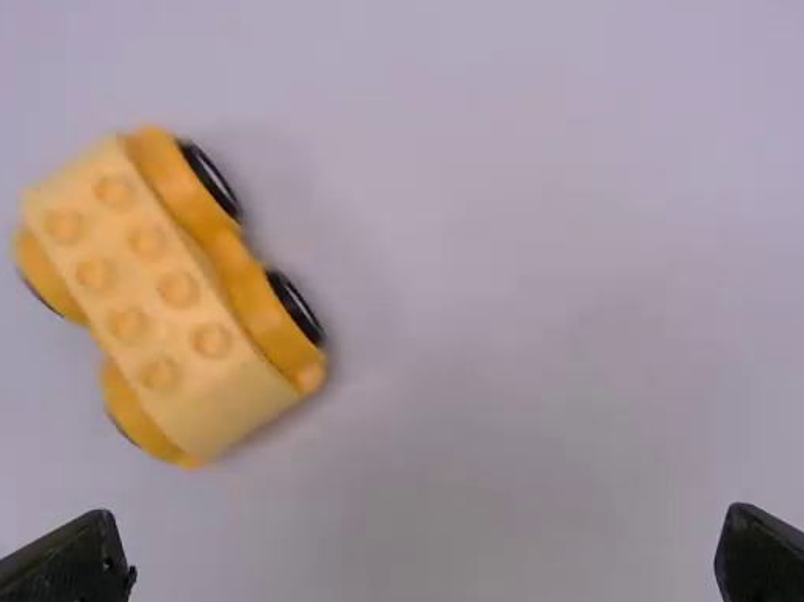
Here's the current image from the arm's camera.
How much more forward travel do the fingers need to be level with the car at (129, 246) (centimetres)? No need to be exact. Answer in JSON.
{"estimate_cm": 8}
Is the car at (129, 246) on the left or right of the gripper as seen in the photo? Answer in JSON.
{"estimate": "left"}
